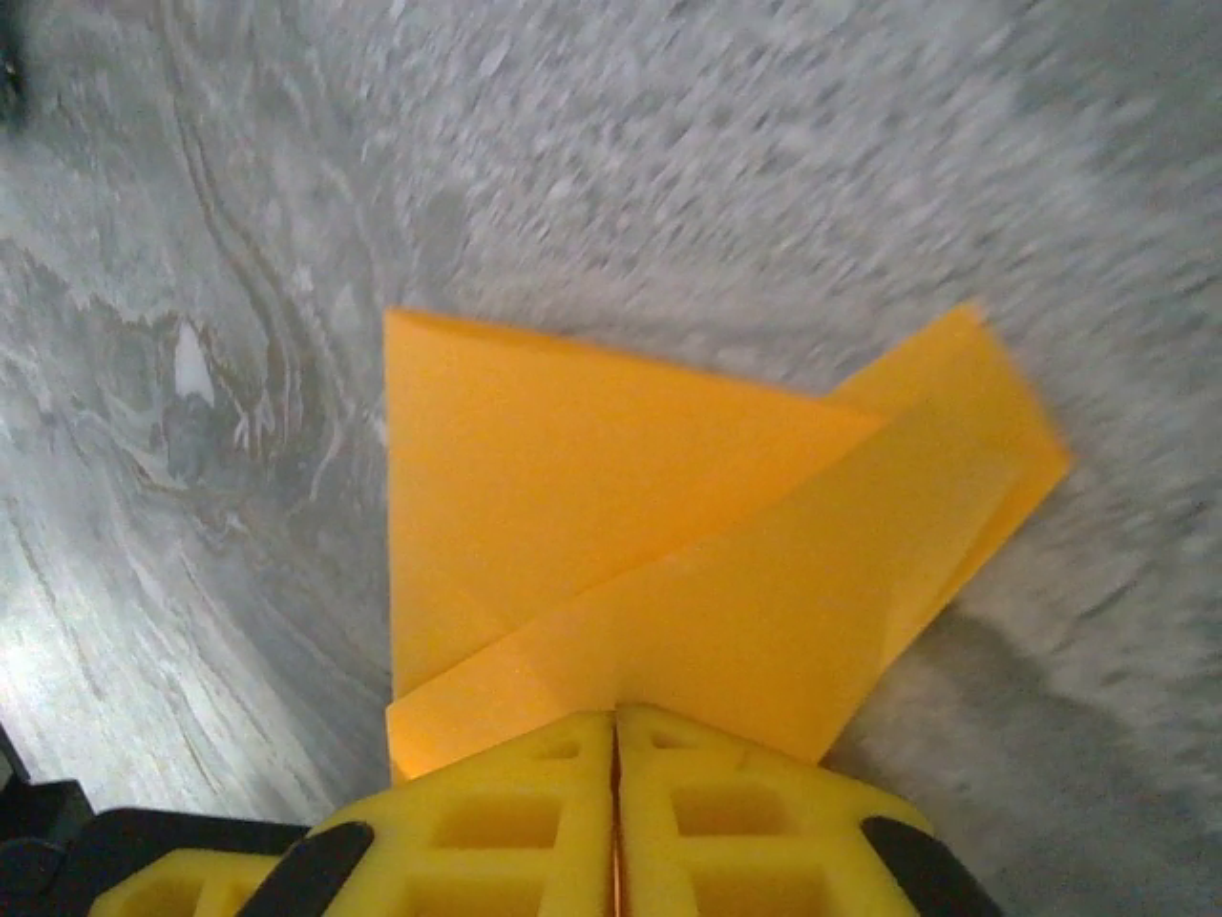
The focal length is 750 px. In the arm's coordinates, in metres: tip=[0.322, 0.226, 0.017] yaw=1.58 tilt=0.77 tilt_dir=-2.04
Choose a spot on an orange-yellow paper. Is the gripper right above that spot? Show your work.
Orange-yellow paper: pixel (625, 530)
Where the gripper would land: (634, 734)
Error right in the picture ≈ 0.003 m
Error up in the picture ≈ 0.028 m
Picture right, in the arm's axes = (cos(yaw), sin(yaw)) = (cos(1.58), sin(1.58)) = (-0.009, 1.000)
Picture up, in the arm's axes = (-sin(yaw), cos(yaw)) = (-1.000, -0.009)
Move = error right × picture right + error up × picture up = 0.003 × (-0.009, 1.000) + 0.028 × (-1.000, -0.009) = (-0.028, 0.003) m
Goal = tip + move = (0.322, 0.226) + (-0.028, 0.003) = (0.294, 0.229) m
Distance to move = √((-0.028)² + 0.003²) = 0.028 m
Lined up (within 0.02 m)? 0.028 ≥ 0.02, so no
